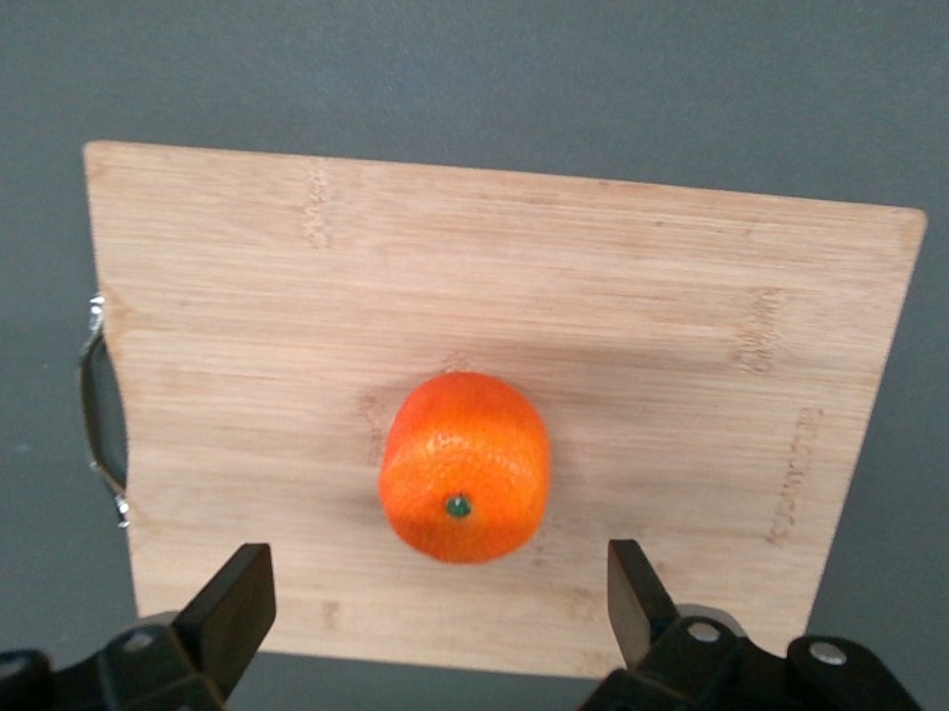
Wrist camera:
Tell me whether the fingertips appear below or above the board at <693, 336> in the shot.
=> The fingertips appear below the board at <693, 336> in the shot.
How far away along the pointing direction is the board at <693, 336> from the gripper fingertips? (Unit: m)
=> Depth-wise, along the approach, the board at <693, 336> lies in front of the fingers by 0.077 m.
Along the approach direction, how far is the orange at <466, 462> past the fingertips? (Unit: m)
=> Counting only the direction the gripper points, the orange at <466, 462> is ahead of the jaw tips by 0.034 m.
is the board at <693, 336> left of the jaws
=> No
